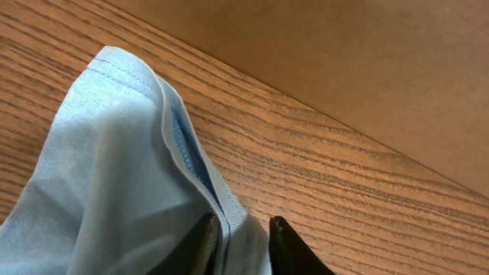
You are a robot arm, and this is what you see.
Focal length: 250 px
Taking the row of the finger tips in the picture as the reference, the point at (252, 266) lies below it.
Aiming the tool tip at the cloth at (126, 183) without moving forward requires 0.051 m to the left and 0.006 m up.
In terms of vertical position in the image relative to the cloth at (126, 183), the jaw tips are further down.
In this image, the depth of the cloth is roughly 0.109 m.
